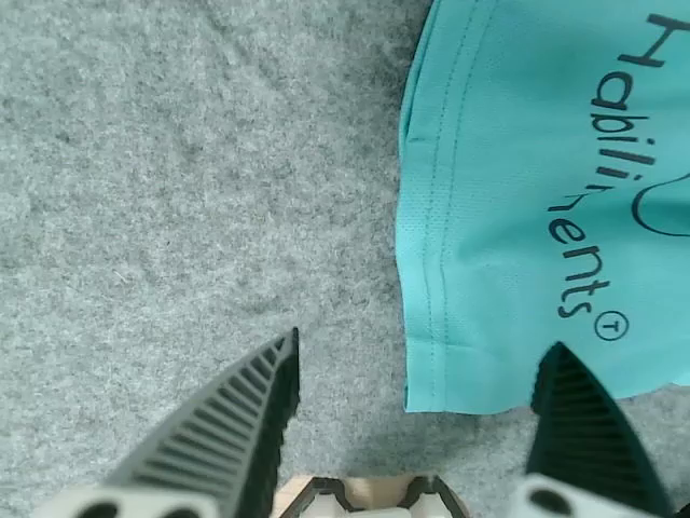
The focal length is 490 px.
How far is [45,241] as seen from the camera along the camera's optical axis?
0.562 ft

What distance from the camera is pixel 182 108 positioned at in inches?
5.92

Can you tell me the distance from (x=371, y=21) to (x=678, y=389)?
23.2 centimetres

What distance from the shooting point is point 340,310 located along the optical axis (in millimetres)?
187

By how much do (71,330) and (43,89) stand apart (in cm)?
8.8

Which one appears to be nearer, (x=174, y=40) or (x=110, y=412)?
(x=174, y=40)

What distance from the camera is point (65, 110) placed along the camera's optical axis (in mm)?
150

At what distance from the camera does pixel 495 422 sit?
0.708 ft

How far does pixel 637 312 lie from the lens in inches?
7.42

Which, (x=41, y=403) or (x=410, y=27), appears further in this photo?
(x=41, y=403)

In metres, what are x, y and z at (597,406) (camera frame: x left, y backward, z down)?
(-0.052, -0.096, 0.029)

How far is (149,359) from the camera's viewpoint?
0.192 m

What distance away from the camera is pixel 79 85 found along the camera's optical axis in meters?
0.146

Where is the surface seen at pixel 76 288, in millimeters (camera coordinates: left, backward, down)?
(94, -179, 12)

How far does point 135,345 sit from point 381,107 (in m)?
0.127

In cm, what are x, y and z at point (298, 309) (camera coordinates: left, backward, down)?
(1.4, -18.5, 2.0)

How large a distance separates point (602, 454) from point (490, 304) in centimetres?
10.2

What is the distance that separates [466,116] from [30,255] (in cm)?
15.5

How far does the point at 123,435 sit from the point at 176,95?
0.144m

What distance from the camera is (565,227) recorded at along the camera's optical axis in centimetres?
17.4
